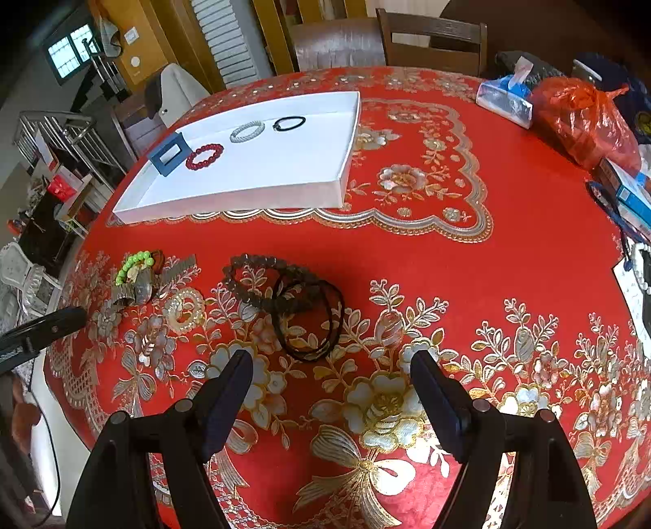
the surface at column 363, row 79 camera range - 36.8 centimetres.
more distant: the surface at column 476, row 173 or the surface at column 314, row 414 - The surface at column 476, row 173.
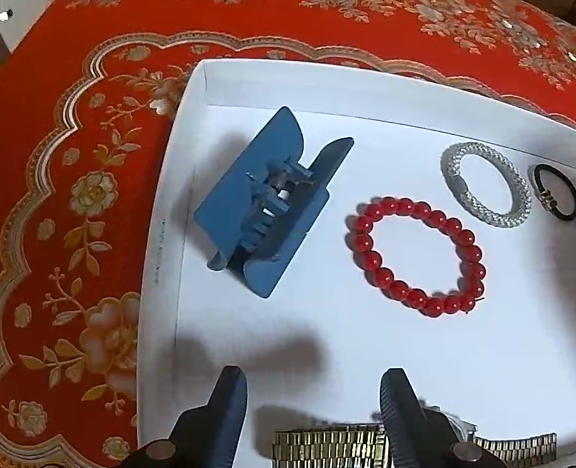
the surface at column 202, row 374 camera range - 14.8 centimetres.
more distant: the surface at column 207, row 296 or the surface at column 117, row 46 - The surface at column 117, row 46.
